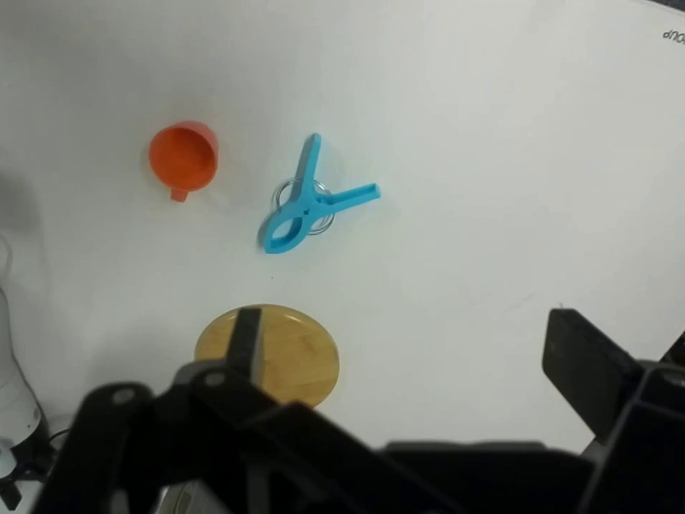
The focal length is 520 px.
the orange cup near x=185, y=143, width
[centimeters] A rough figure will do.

about 6 centimeters

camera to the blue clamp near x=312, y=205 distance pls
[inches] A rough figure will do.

about 19 inches

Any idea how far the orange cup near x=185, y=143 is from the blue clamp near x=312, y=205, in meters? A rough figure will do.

about 0.12 meters

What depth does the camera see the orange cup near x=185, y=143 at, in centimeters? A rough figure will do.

about 44 centimeters

